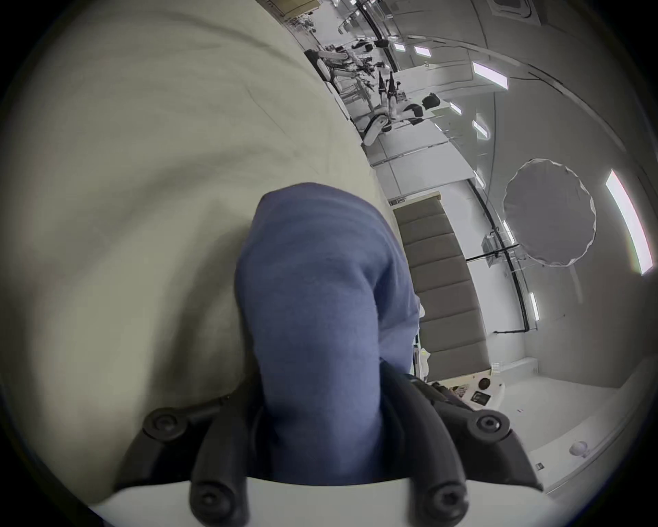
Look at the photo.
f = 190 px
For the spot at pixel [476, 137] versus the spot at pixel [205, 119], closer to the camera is the spot at pixel [205, 119].
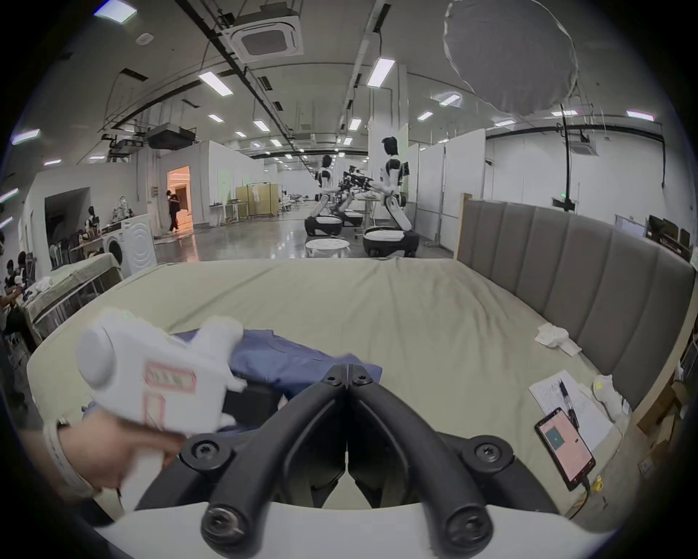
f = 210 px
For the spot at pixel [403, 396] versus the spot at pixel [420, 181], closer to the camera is the spot at pixel [403, 396].
